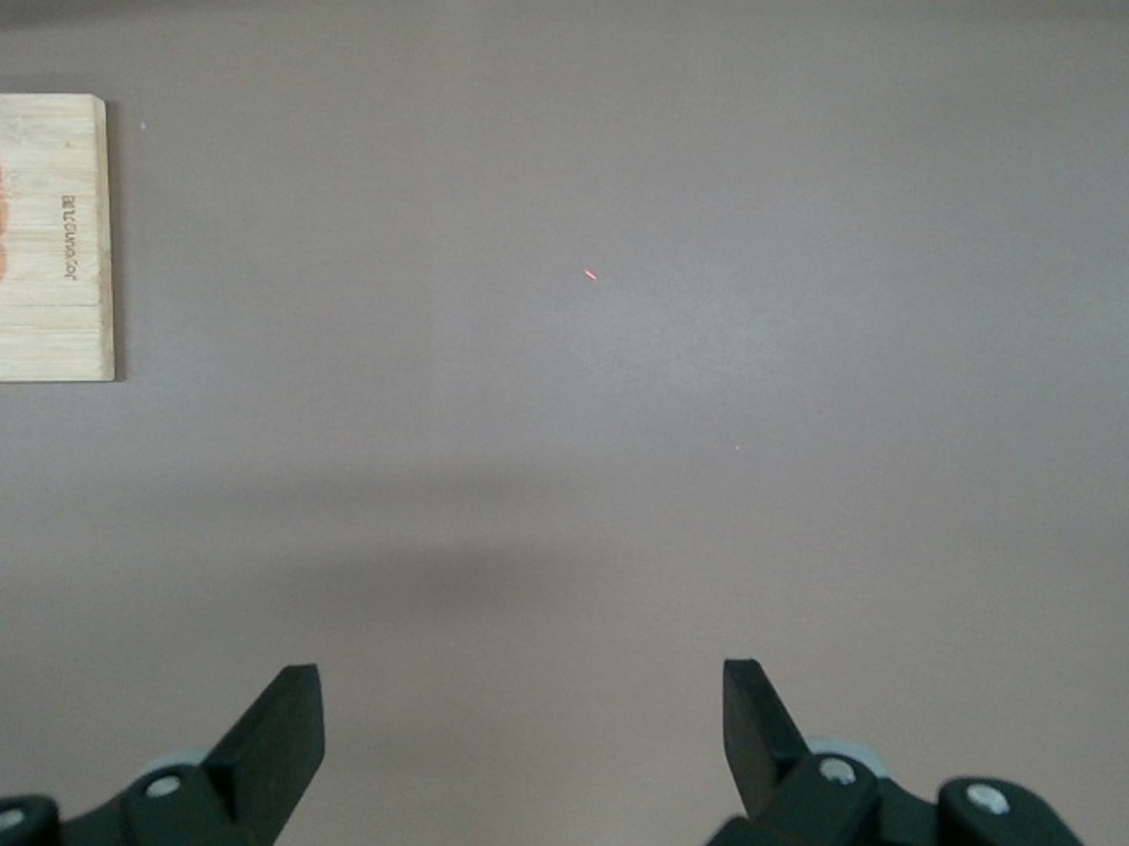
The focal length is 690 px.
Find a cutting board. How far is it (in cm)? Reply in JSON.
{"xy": [57, 304], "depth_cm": 57.0}
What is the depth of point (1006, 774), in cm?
59.9
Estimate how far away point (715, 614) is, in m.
0.593
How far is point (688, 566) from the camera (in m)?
0.591
